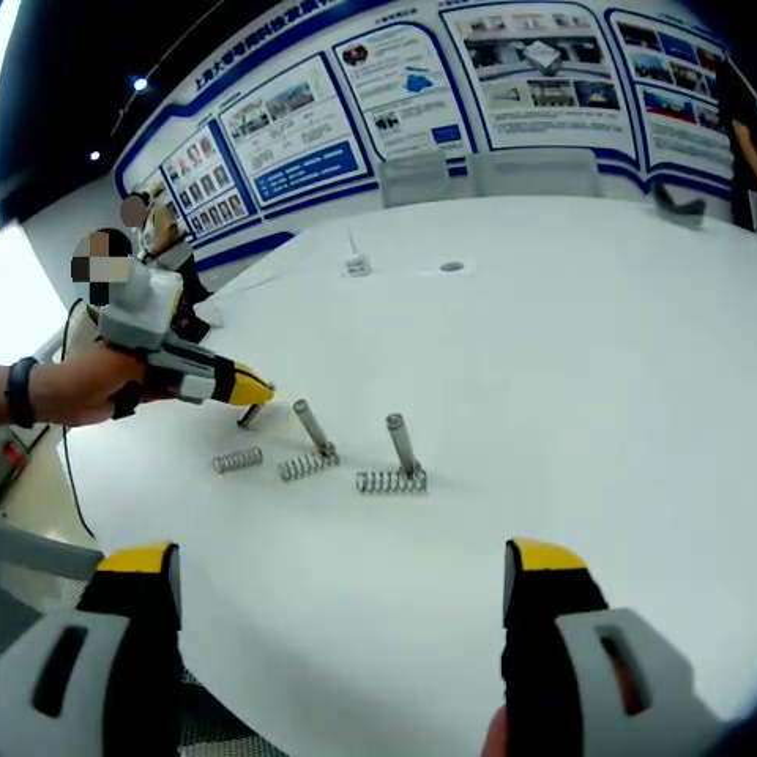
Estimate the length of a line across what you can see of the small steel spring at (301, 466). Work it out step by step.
Physical size ≈ 5.1 cm
Edges: (282, 473), (337, 455)
Size in pixels = √((337 - 282)² + (473 - 455)²) = 58 px
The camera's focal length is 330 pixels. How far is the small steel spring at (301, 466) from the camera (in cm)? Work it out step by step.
Distance from the camera = focal length · physical size / size in pixels = 330 · 5.1 / 58 = 29.0 cm
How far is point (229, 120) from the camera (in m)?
2.02
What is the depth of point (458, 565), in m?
0.17
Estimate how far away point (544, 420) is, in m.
0.23
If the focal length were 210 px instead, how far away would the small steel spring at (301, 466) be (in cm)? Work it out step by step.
Distance from the camera = focal length · physical size / size in pixels = 210 · 5.1 / 58 = 18.5 cm
